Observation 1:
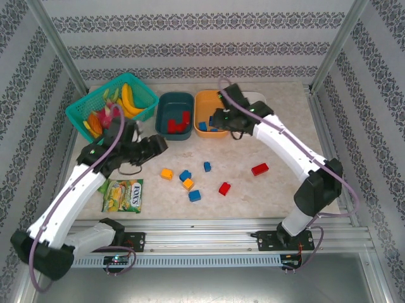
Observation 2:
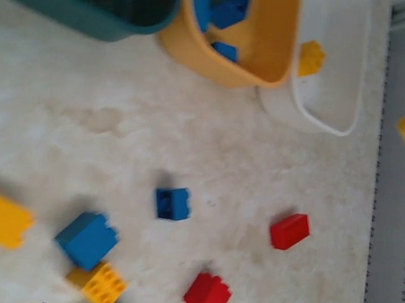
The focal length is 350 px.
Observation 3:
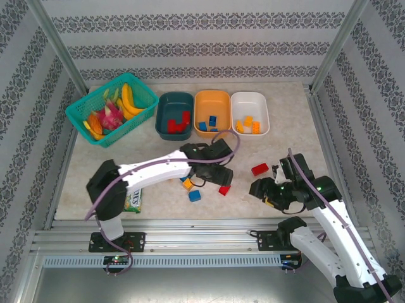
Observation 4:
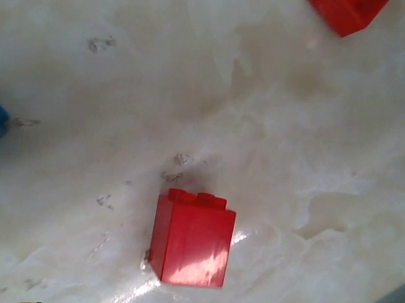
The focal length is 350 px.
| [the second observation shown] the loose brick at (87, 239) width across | 4.3 centimeters. |
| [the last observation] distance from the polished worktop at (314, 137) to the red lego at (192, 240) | 10.3 centimeters. |
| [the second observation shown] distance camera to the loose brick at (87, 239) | 29.2 centimeters. |
